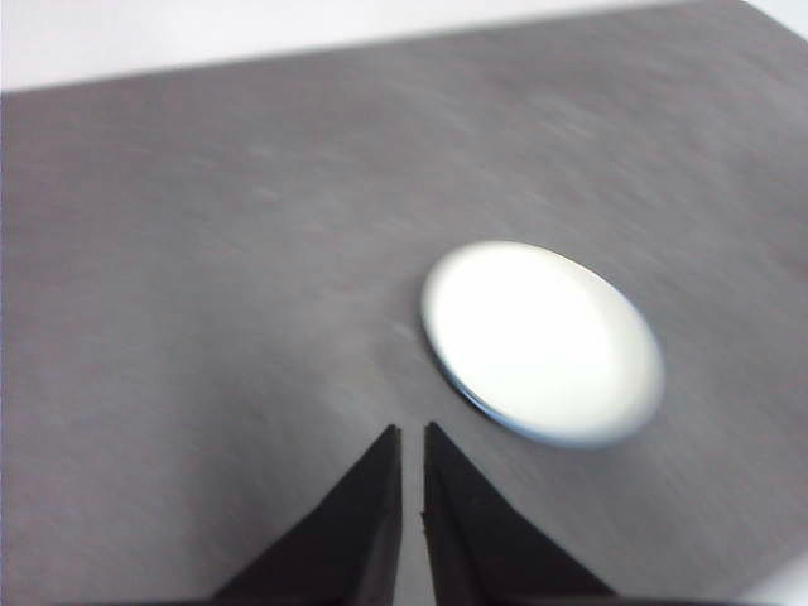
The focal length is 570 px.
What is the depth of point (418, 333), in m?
0.539
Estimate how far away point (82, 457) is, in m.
0.438
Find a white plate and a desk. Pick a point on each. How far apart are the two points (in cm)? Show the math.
White plate: pixel (540, 337), depth ≈ 53.8 cm
Desk: pixel (191, 278), depth ≈ 55.5 cm
Difference in the image plane ≈ 33.9 cm
Depth difference = 55.5 - 53.8 = 1.7 cm
Straight-line distance = √(difference in the image plane² + depth difference²) = √(33.9² + 1.7²) = 33.9 cm
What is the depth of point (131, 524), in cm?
41.1
